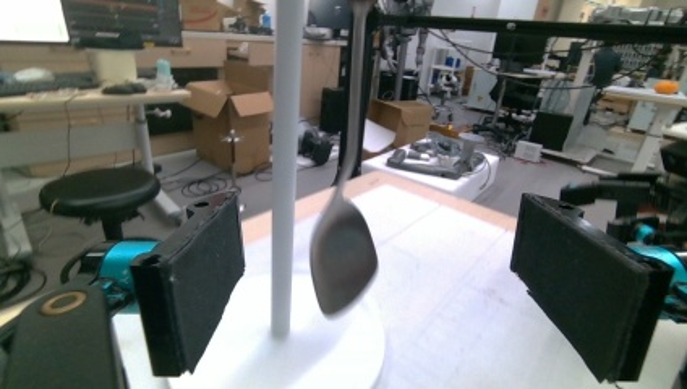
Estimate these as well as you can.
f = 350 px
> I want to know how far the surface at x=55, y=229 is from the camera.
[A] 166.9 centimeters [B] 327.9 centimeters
[A]
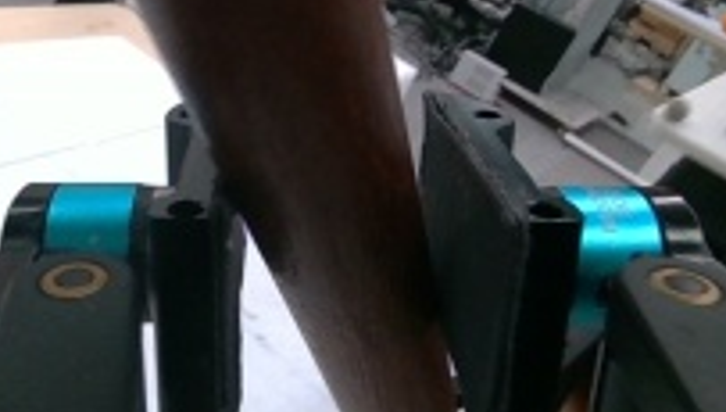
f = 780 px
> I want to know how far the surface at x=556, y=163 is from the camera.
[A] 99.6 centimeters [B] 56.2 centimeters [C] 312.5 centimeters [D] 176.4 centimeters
[C]
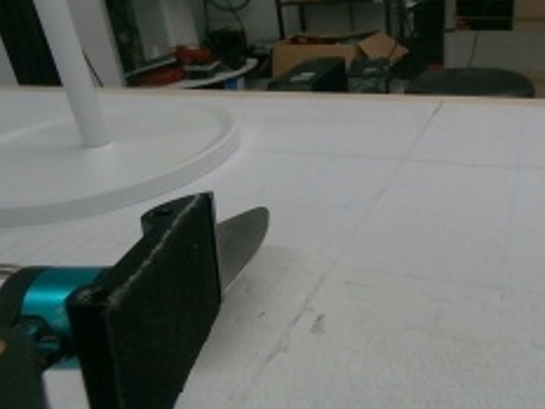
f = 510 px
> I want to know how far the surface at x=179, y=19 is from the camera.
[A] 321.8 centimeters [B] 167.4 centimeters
[A]
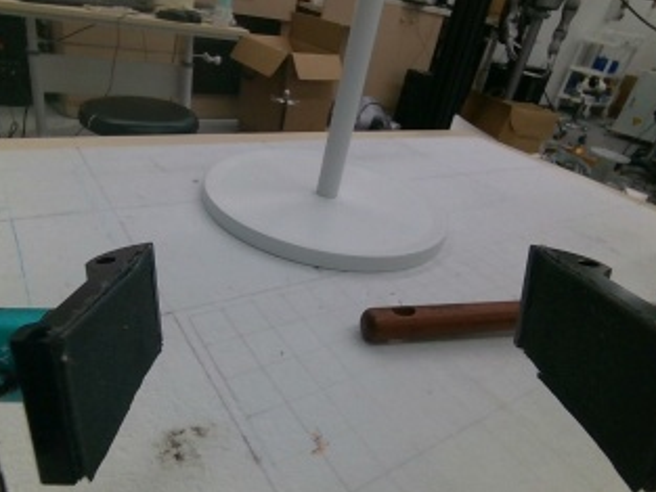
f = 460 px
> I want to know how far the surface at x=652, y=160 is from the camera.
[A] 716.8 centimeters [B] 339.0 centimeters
[B]
